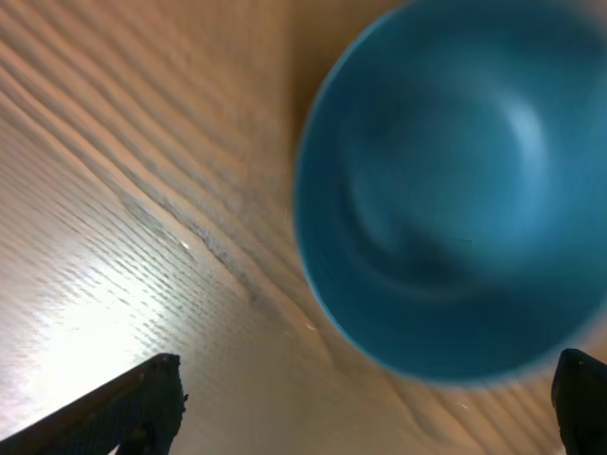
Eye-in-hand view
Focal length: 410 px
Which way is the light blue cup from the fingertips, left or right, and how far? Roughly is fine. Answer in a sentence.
To be in line with the light blue cup, the fingertips should slide 7 cm to the right.
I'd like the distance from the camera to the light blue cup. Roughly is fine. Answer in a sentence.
The depth of the light blue cup is 24 cm.
